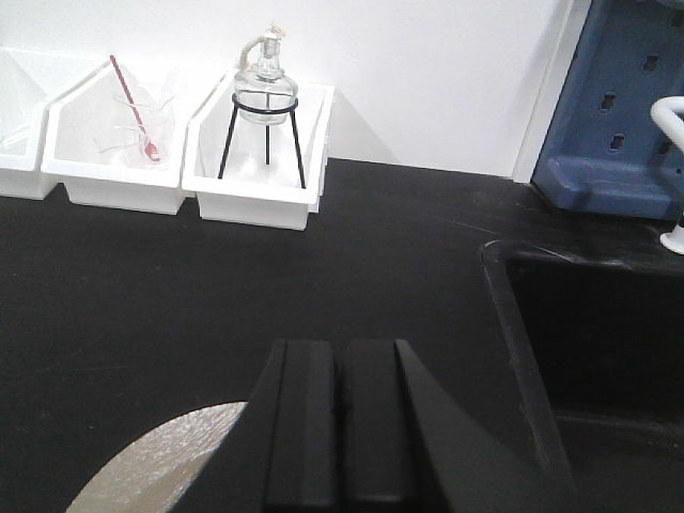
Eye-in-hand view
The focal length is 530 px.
Work out how far point (584, 230) is from point (445, 417). In centimetres, please.
=> 69.6 cm
What's the range from the camera to point (445, 417) in centimetres?
=> 8.8 cm
point (584, 230) or point (300, 392) nearer to camera
=> point (300, 392)
If you measured straight from point (581, 174) to point (455, 227) with a ruler, what would you get in centimetres?
=> 20.3 cm
How far is point (300, 392) to point (144, 456) in centimetres?
=> 29.4 cm
